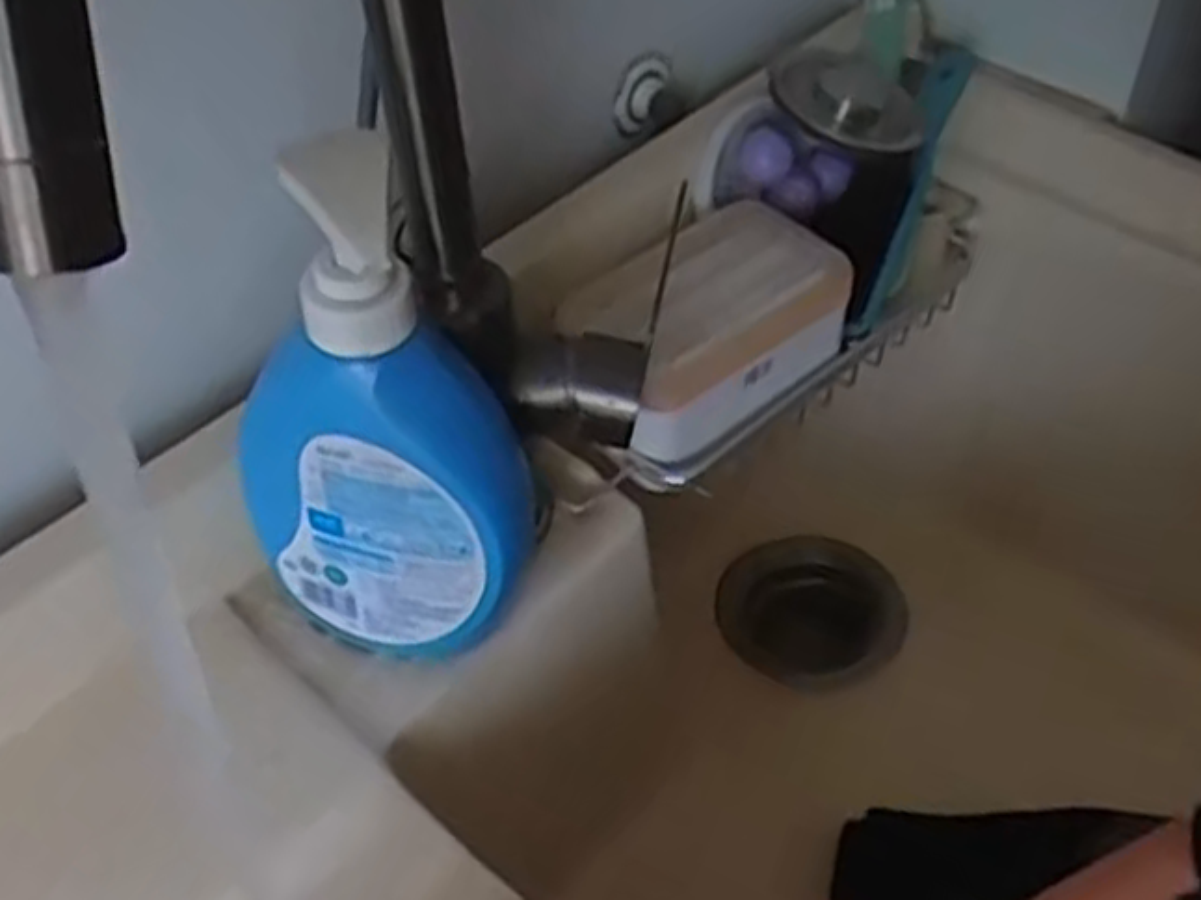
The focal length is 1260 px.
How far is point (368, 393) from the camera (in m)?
0.400
